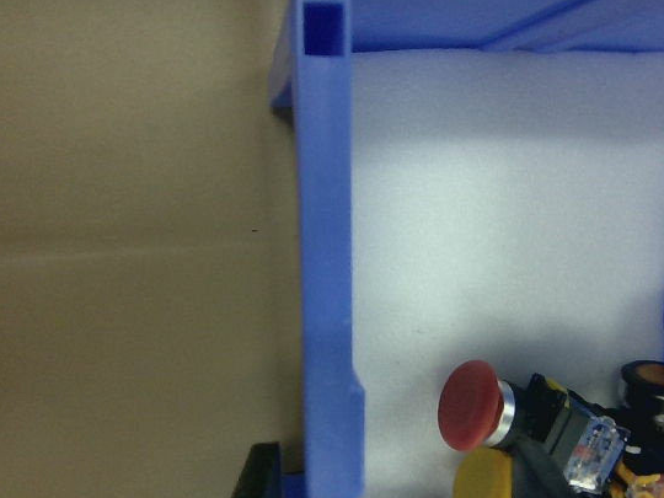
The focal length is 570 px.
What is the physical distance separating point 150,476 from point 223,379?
0.197ft

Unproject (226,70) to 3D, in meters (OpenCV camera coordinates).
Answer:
(-0.045, -0.076, 0.247)

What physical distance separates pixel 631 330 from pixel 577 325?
0.106 ft

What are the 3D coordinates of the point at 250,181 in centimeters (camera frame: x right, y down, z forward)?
(-3.6, -3.0, 25.7)

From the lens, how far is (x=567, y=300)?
27.0 cm

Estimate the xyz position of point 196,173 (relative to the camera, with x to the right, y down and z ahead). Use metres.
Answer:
(-0.059, -0.033, 0.253)

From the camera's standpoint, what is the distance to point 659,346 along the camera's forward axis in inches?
11.23

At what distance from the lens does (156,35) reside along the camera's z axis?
241 mm

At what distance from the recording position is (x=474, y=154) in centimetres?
25.2

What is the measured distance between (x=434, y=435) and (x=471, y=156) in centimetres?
13.5

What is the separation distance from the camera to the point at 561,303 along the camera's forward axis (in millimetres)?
269

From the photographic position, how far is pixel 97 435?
0.883 feet

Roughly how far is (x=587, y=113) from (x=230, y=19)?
0.16 metres

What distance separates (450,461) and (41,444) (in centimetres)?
19.5

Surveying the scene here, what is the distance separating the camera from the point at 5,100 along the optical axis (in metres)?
0.24

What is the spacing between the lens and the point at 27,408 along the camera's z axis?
263mm

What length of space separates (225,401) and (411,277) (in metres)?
0.11

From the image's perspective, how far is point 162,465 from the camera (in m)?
0.28
